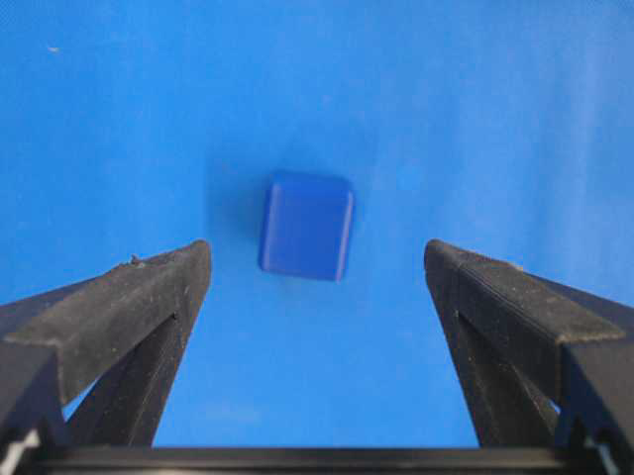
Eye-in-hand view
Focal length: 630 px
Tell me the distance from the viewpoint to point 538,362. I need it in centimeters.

9.7 cm.

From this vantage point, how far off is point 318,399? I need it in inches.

About 13.1 in.

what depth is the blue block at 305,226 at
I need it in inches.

10.9 in or so.

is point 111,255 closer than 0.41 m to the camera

Yep

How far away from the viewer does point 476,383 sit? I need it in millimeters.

Somewhere near 130 mm.

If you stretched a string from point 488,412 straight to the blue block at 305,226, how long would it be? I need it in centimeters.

Around 16.0 cm, point to point.

